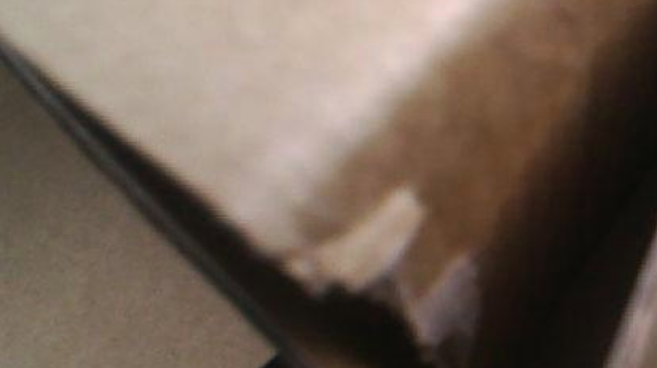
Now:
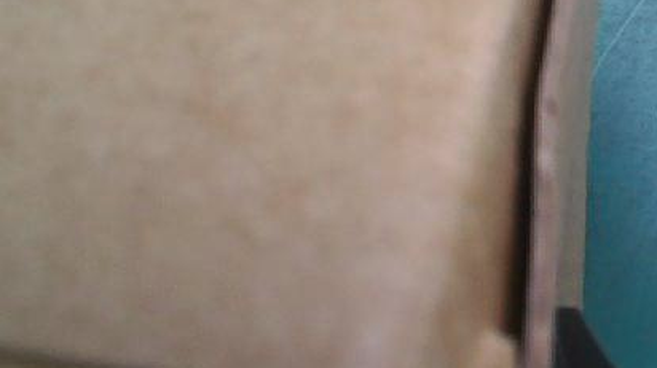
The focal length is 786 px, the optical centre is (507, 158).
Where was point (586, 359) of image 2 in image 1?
on the gripper
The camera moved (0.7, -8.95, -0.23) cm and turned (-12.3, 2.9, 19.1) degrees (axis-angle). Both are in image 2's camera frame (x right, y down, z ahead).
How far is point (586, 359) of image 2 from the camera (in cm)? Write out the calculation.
Same point in image 1: it moves with the camera, so can't triangulate
Depth by eye: about 10.1 cm
